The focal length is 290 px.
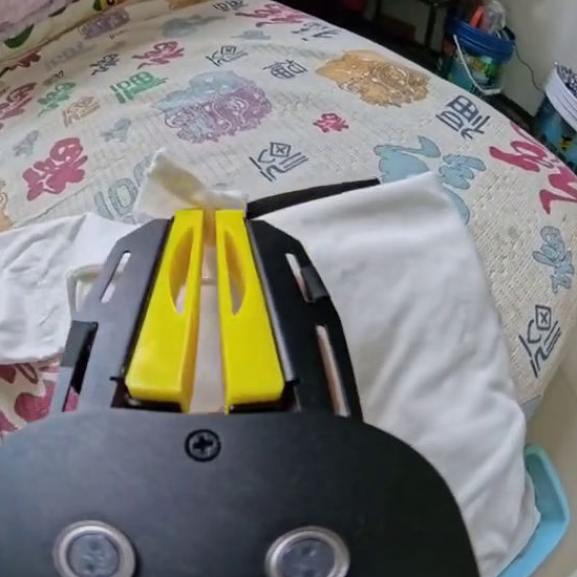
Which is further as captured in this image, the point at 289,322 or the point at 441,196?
the point at 441,196

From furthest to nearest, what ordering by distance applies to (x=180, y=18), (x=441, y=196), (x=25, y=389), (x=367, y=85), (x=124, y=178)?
(x=180, y=18) → (x=367, y=85) → (x=124, y=178) → (x=25, y=389) → (x=441, y=196)

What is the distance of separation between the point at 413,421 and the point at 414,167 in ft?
1.17

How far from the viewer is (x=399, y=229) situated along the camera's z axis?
0.21 metres

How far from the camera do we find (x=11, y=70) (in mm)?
493

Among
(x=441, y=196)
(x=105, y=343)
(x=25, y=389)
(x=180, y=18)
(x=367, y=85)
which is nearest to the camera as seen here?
(x=105, y=343)

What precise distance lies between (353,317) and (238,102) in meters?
0.44

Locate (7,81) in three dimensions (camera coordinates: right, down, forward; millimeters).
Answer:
(-903, -647, 489)

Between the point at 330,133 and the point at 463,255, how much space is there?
1.039 feet

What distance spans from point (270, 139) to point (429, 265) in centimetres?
32.7

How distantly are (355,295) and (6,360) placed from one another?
39.6 cm

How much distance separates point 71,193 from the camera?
14.49 inches

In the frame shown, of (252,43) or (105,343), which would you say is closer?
(105,343)

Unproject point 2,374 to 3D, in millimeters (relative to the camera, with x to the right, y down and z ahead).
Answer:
(-375, 151, 278)

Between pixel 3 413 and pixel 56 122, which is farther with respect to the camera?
pixel 56 122

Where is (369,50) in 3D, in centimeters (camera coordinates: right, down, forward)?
(22.0, -50.5, 52.1)

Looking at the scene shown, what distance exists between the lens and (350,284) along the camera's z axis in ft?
0.66

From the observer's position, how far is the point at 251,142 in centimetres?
41.3

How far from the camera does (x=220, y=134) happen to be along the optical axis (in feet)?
1.36

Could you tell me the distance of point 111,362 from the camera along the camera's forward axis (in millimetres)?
61

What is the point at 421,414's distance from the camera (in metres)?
0.19

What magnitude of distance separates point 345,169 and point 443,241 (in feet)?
0.78

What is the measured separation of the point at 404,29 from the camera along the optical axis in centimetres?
128.9
